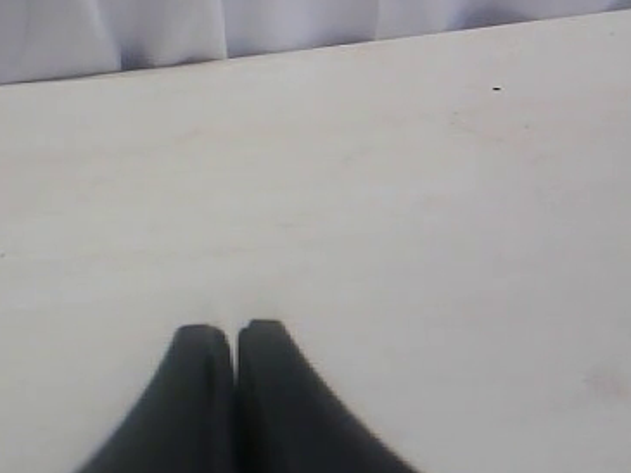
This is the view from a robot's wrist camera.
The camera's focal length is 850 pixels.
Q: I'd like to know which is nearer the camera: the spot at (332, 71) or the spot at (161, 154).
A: spot at (161, 154)
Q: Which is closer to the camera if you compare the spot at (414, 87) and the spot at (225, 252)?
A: spot at (225, 252)
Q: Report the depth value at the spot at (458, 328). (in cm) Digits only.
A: 40.8
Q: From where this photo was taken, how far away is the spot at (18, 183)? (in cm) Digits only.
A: 51.9
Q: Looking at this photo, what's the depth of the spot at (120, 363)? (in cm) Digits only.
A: 38.9
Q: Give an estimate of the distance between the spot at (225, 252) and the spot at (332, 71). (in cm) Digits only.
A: 23.8
